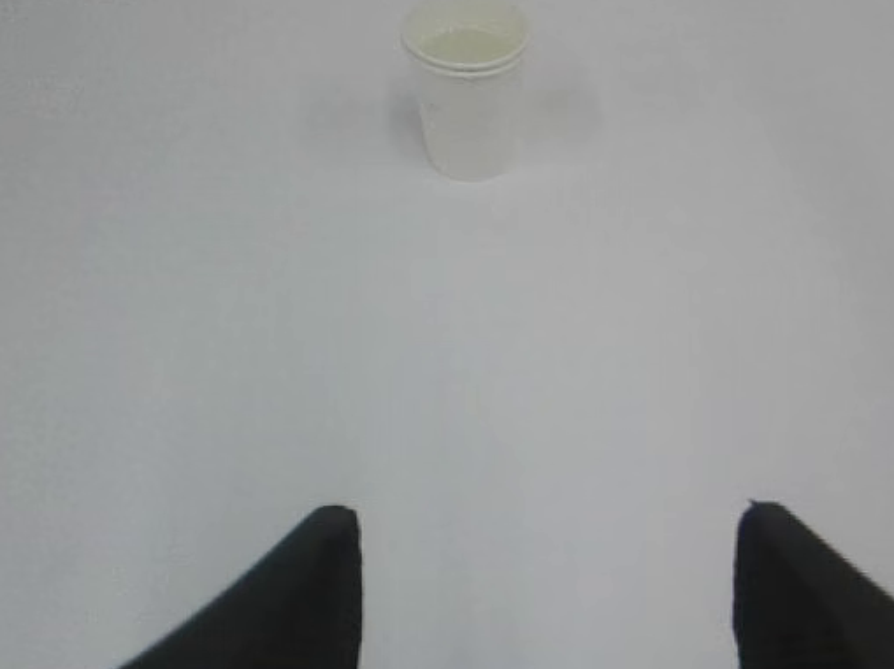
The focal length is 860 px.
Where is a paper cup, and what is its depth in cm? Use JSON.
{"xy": [468, 83], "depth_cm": 45.0}
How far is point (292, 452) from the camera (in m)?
0.40
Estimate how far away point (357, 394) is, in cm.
42.1
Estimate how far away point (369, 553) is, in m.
0.37
